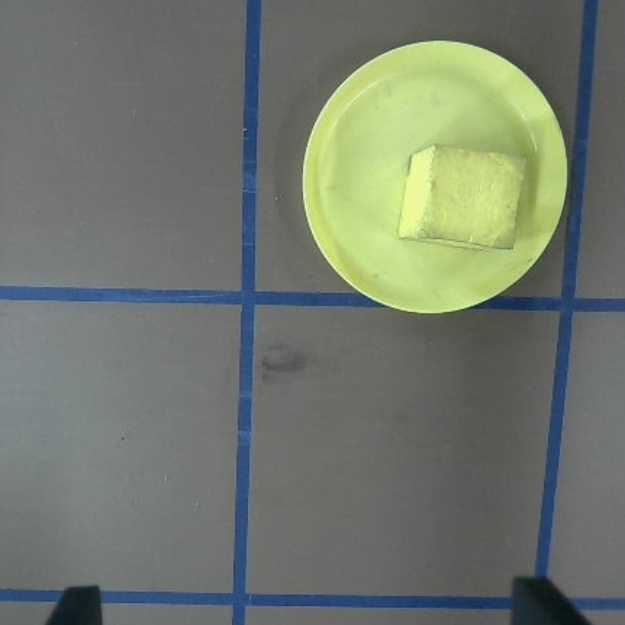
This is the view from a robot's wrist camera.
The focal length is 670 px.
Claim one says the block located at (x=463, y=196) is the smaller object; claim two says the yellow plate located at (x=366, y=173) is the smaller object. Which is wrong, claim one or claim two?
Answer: claim two
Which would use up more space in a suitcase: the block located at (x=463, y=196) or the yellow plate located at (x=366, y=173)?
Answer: the yellow plate
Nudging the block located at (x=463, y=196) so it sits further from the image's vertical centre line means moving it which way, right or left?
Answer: right
